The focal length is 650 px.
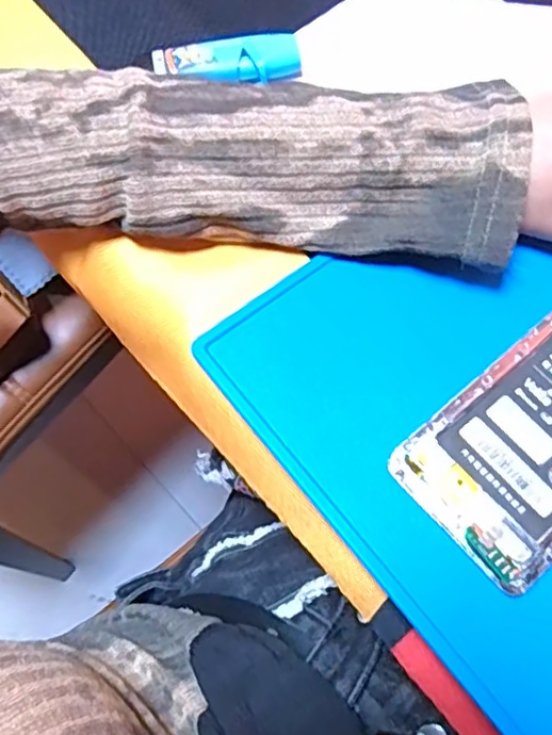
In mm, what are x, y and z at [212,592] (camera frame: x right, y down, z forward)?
(-35, 128, 372)

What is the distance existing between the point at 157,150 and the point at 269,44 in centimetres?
11.0

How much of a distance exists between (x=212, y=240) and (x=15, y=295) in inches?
13.10

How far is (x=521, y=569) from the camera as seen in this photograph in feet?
0.764

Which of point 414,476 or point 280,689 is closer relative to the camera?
point 414,476

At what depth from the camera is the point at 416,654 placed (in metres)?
0.264

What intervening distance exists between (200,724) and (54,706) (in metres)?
0.077

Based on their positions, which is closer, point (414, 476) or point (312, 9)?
point (414, 476)

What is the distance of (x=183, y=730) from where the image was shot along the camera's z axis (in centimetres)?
27.7

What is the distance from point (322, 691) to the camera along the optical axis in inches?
11.18

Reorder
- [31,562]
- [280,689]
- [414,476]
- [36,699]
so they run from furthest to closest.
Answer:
1. [31,562]
2. [280,689]
3. [414,476]
4. [36,699]

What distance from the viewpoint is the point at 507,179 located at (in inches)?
10.25

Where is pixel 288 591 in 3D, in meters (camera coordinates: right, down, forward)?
(0.007, 0.120, 0.345)

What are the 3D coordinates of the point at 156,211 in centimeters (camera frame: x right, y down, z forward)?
(-5.0, -6.6, 28.4)

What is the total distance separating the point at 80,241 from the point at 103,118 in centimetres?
6.4

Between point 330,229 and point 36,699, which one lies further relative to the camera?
point 330,229

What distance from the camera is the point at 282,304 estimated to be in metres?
0.291

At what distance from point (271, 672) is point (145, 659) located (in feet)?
0.187

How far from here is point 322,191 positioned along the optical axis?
0.934ft

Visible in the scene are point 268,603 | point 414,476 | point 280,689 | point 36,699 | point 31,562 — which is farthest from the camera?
point 31,562

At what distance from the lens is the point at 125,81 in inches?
11.21

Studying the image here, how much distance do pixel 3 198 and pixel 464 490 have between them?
0.225m

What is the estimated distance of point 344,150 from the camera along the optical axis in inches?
10.74
